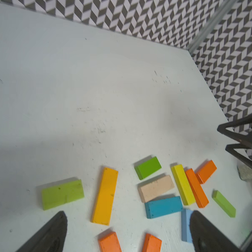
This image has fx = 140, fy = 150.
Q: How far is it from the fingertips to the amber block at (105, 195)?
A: 17.1 centimetres
